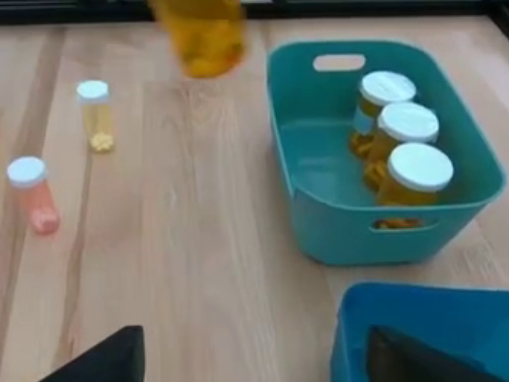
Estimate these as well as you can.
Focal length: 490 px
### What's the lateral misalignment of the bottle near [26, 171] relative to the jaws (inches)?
5.5 inches to the left.

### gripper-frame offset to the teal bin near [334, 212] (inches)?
2.8 inches to the right, 1.1 inches down, 8.5 inches forward.

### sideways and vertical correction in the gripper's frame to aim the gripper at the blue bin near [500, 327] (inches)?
6.9 inches to the right, 3.7 inches down.

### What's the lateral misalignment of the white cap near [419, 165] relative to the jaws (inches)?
5.6 inches to the right.

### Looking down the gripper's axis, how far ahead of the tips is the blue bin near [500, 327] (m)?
0.178 meters.

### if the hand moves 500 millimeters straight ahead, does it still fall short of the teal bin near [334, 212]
No.

